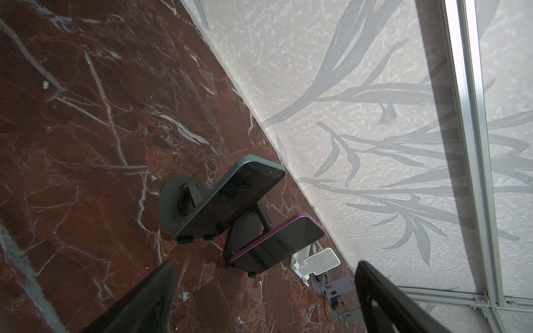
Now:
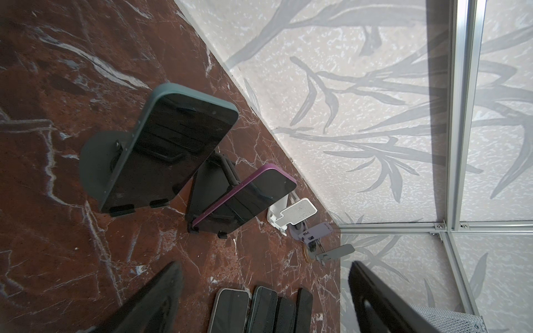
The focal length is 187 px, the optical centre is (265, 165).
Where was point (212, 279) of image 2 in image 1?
[239, 319]
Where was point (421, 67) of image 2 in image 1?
[435, 136]
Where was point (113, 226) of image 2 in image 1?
[172, 253]
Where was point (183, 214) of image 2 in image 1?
[222, 250]
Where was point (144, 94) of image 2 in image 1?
[205, 148]
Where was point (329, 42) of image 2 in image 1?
[350, 113]
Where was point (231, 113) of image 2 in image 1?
[280, 172]
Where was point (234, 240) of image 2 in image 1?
[260, 282]
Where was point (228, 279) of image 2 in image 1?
[252, 322]
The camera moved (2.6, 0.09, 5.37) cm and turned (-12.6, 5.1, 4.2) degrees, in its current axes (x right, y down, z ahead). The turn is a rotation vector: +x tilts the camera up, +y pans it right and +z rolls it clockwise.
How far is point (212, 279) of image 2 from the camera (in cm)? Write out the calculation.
In image 1: (239, 319)
Lens distortion: small, but non-square pixels can throw off triangulation
Estimated depth ≈ 29.5 cm
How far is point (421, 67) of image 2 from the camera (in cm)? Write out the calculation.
In image 1: (435, 136)
Lens distortion: small, but non-square pixels can throw off triangulation
Estimated depth ≈ 35.6 cm
